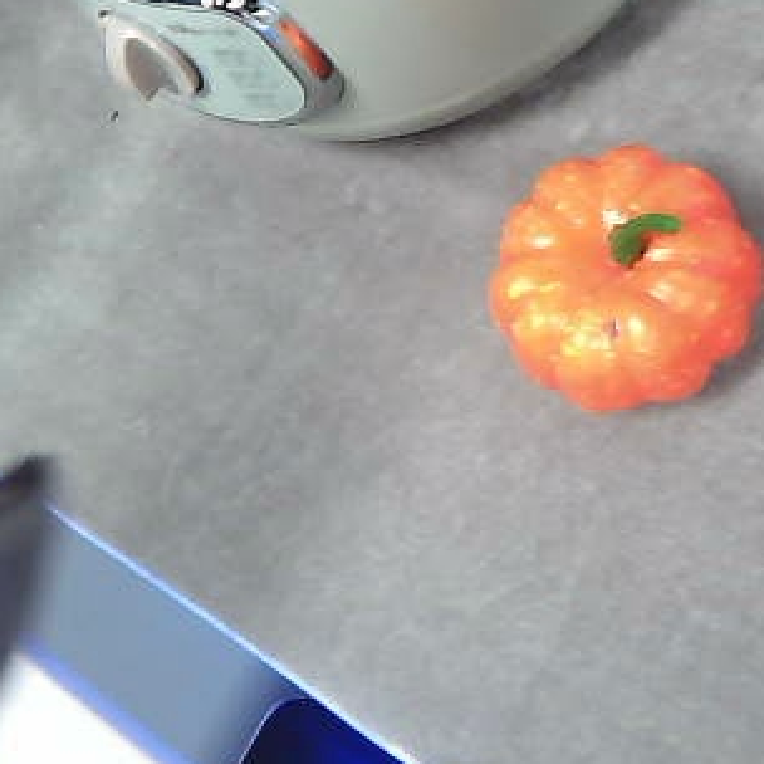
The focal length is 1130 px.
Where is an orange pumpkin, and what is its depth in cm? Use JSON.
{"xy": [629, 280], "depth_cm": 33.1}
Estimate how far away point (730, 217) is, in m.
0.336
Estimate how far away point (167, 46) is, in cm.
37.3
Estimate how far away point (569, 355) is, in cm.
33.2
